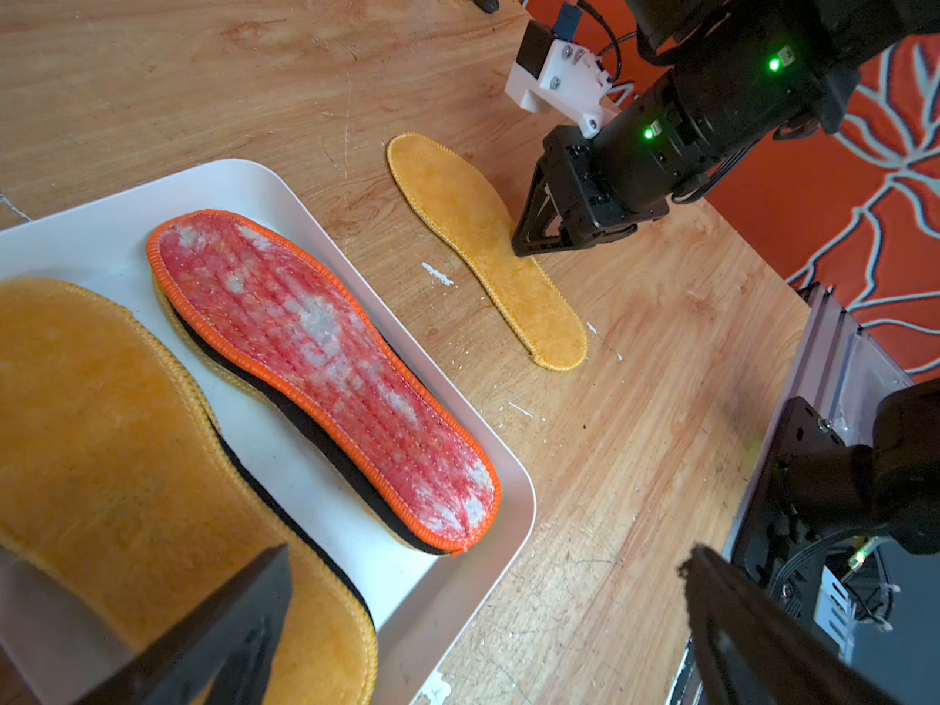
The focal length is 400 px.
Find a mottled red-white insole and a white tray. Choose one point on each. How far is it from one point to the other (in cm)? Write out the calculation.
Mottled red-white insole: pixel (262, 302), depth: about 21.8 cm
White tray: pixel (423, 593), depth: about 21.4 cm
Difference in the image plane: about 17.4 cm
Depth difference = 21.8 - 21.4 = 0.4 cm
Distance = sqrt(difference in the image plane^2 + depth difference^2) = sqrt(17.4^2 + 0.4^2) = 17.4 cm
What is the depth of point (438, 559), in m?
0.224
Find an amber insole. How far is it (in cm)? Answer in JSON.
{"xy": [86, 468], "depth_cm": 15.8}
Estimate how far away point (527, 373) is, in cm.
29.8
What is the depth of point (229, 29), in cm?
32.3
